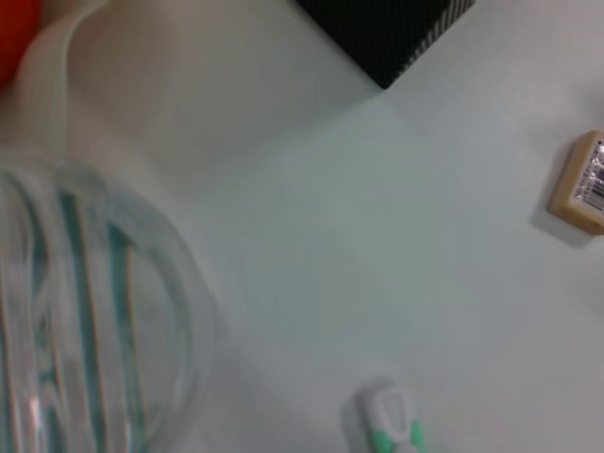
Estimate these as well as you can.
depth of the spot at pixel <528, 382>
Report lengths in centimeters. approximately 21.0 cm
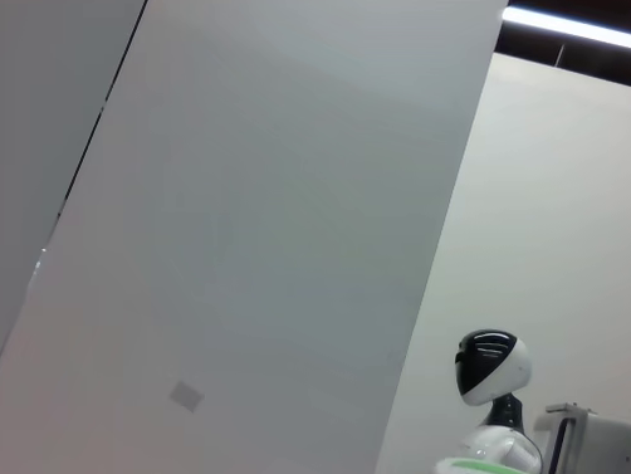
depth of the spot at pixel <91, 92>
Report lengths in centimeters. approximately 82.6 cm
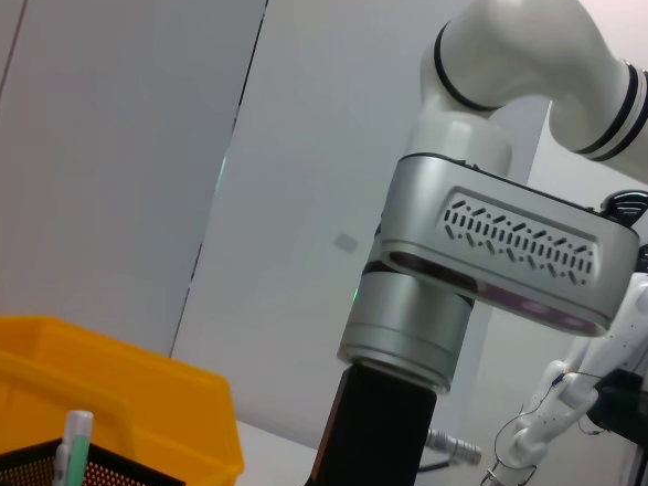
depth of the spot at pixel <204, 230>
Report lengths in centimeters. approximately 94.4 cm
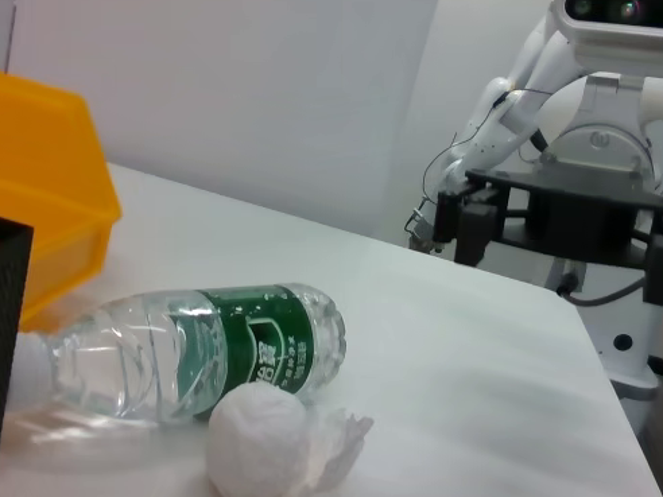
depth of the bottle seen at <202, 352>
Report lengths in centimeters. approximately 37.6 cm
